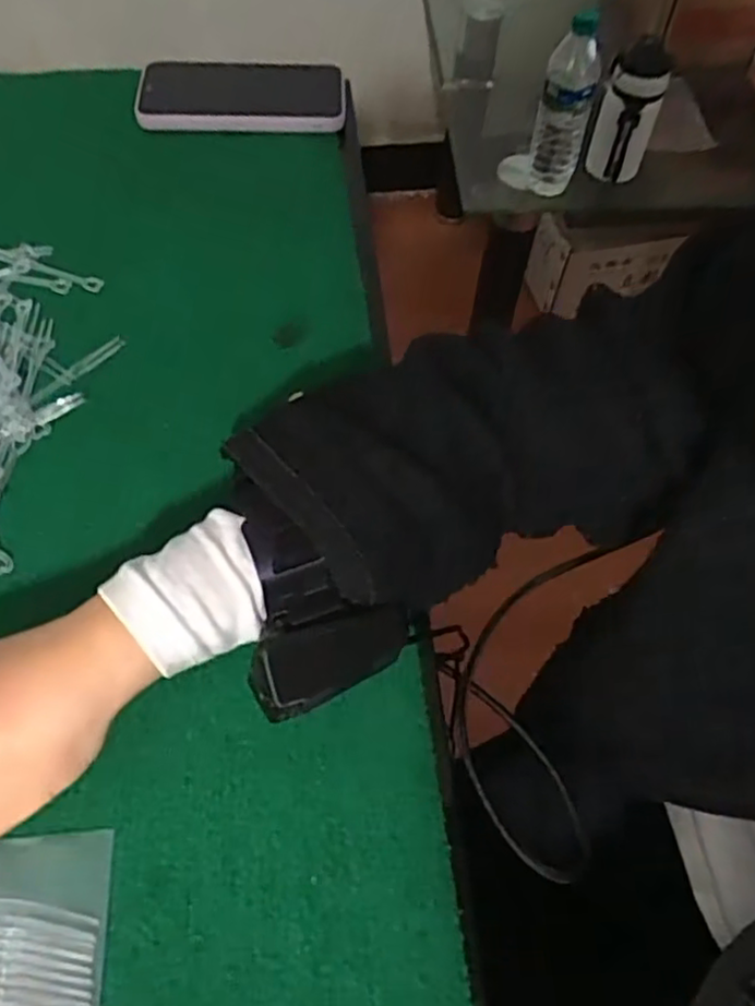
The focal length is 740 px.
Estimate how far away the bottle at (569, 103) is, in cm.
98.2
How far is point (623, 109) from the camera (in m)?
0.96
